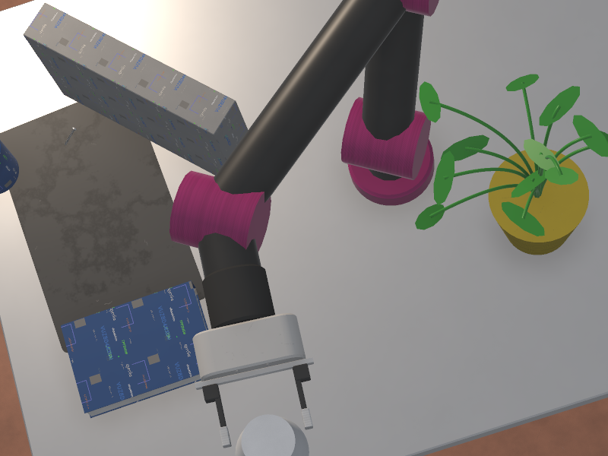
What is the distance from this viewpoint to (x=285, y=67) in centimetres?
213.2

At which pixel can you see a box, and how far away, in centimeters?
(137, 90), 193.6 centimeters

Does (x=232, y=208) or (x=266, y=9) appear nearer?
(x=232, y=208)

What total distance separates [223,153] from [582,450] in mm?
994

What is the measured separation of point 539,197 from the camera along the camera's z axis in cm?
191.6

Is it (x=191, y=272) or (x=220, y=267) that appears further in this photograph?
(x=191, y=272)

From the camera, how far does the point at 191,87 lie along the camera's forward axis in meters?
1.927

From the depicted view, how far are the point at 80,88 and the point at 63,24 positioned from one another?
11.8cm

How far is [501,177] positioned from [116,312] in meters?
0.515

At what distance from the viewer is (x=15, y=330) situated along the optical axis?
6.765ft

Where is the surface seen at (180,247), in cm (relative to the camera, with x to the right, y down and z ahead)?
(-16.1, 2.5, 206.8)

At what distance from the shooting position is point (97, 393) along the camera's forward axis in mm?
1988

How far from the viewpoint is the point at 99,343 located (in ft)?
6.590

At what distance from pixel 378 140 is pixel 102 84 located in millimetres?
355

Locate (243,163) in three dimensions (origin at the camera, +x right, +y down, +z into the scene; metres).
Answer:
(-0.067, -0.072, 1.770)

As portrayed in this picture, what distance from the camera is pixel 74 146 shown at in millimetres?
2132

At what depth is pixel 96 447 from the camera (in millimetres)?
2000

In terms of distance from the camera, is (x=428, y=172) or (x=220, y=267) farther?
(x=428, y=172)
